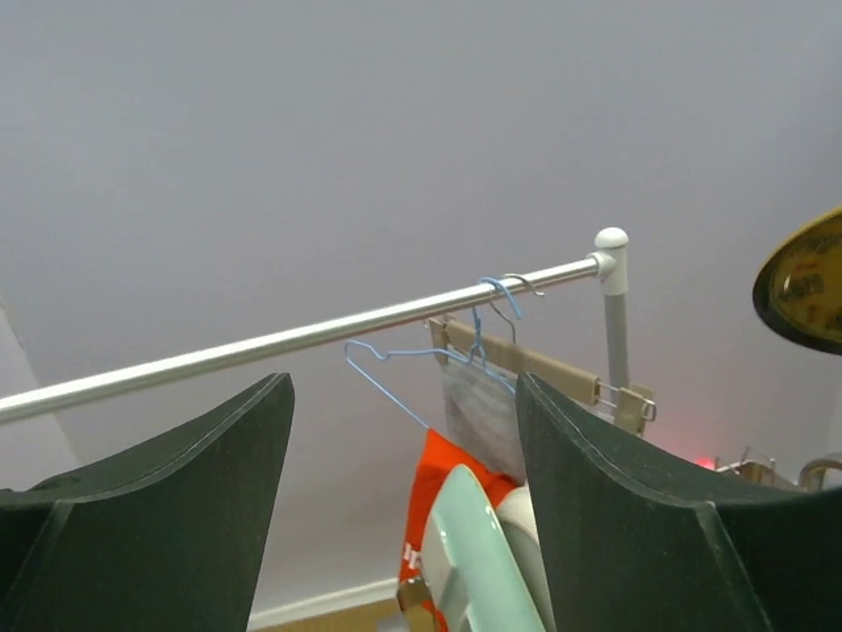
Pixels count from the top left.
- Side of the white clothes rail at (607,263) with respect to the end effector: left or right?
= right
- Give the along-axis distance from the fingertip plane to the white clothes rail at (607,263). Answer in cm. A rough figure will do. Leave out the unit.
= 28
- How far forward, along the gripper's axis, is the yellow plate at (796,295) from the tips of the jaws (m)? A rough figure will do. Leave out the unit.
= 0.12
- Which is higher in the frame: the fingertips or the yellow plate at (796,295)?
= the yellow plate at (796,295)
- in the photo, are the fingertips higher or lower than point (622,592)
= higher
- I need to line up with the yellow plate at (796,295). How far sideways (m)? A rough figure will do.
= right: 0.23
